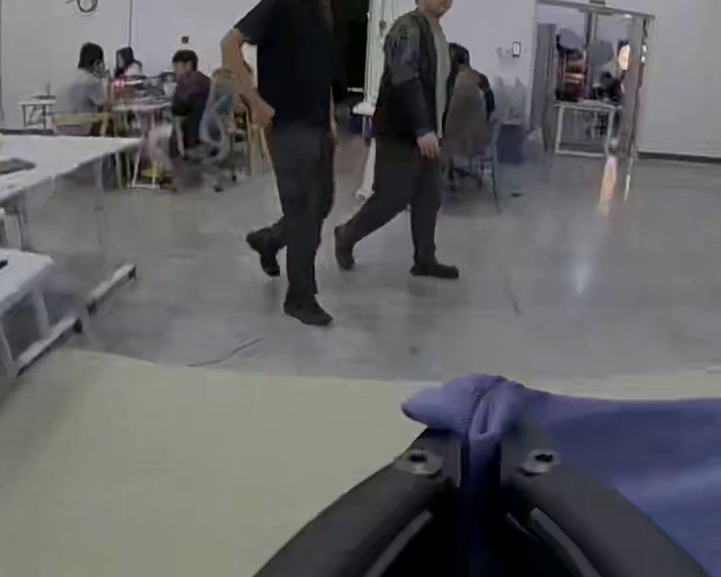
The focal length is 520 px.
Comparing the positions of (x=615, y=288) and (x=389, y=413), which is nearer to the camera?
(x=389, y=413)

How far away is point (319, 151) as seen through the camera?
214.5 centimetres

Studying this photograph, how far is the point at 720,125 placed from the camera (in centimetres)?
613.4

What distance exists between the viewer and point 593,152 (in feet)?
21.681

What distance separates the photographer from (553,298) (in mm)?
2727

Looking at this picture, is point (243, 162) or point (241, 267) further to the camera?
point (243, 162)

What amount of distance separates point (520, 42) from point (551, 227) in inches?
138.76

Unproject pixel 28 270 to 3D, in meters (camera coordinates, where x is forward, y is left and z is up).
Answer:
(1.124, 0.805, 0.010)

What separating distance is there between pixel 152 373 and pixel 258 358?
966 millimetres

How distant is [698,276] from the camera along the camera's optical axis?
2.923 meters

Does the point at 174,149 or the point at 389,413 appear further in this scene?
the point at 174,149

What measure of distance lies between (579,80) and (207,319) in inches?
238.19

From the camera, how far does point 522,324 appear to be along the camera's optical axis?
2.457 m

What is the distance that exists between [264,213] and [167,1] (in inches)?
167.10

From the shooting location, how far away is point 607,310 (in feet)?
8.414

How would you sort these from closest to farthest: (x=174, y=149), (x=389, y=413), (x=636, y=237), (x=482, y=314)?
(x=389, y=413)
(x=482, y=314)
(x=636, y=237)
(x=174, y=149)

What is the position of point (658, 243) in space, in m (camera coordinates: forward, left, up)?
(3.517, -2.243, 0.294)

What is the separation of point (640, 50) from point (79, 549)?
756.5 centimetres

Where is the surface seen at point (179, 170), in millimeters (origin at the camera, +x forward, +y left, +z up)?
(4442, 1631, 982)

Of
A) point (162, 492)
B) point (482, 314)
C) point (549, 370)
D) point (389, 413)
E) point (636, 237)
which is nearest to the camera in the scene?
point (162, 492)

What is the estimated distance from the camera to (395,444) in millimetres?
1022

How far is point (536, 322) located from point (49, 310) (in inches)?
95.80

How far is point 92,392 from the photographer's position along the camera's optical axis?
44.28 inches
